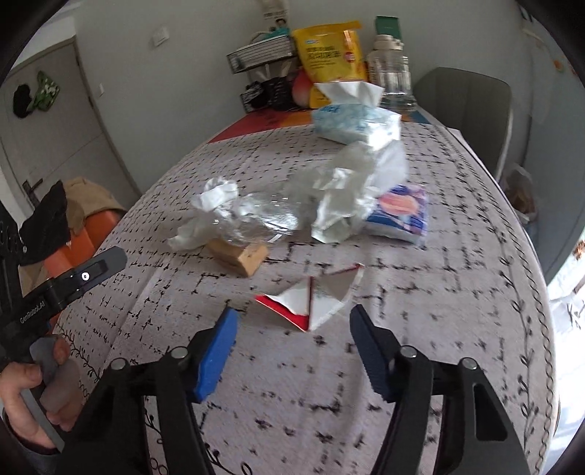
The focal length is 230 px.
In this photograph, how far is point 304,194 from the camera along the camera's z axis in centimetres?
20.0

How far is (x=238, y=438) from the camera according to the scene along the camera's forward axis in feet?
0.341

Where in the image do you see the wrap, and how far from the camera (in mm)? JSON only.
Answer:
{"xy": [263, 216], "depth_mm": 186}

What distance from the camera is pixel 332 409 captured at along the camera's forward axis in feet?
0.360

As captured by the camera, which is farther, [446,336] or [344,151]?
[344,151]

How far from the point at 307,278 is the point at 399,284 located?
0.073 m

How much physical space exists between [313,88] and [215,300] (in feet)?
2.176

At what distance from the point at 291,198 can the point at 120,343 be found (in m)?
0.237

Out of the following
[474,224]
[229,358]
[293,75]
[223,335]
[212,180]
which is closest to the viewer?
[223,335]

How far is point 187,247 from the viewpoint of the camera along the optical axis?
235 mm

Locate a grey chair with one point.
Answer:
(464, 113)

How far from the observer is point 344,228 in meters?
0.194

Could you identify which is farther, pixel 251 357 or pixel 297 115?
pixel 297 115

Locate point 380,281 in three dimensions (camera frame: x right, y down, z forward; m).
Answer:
(0.068, 0.024, 0.164)

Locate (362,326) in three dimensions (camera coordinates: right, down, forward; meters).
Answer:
(0.032, 0.035, 0.097)

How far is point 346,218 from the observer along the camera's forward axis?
0.612ft

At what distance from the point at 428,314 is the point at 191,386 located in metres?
0.152

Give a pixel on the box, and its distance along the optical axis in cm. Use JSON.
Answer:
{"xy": [241, 257], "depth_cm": 17.9}

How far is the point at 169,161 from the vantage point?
47.78 inches

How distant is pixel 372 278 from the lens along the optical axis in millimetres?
168

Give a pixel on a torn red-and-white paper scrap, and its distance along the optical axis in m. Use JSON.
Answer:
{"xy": [311, 303], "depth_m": 0.162}

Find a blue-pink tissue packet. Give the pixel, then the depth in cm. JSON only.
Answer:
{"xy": [402, 212], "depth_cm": 17.8}
